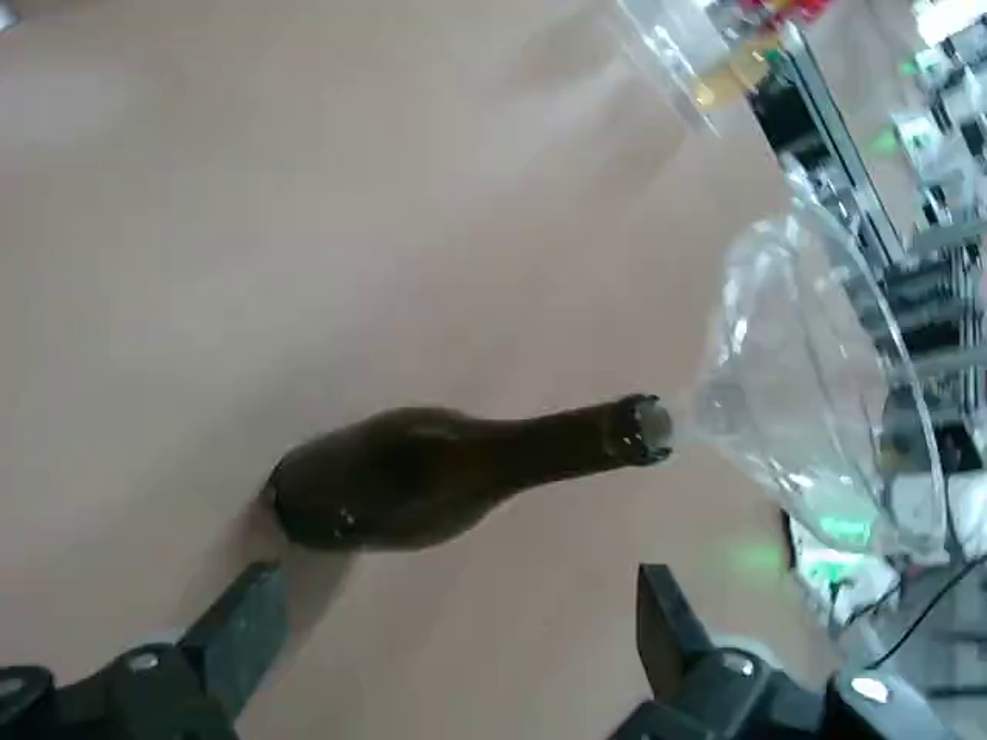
How far must I translate sideways so my jaws align with the bottle at pixel <418, 475> (cm)? Tell me briefly. -> It comes to 3.6 centimetres to the left.
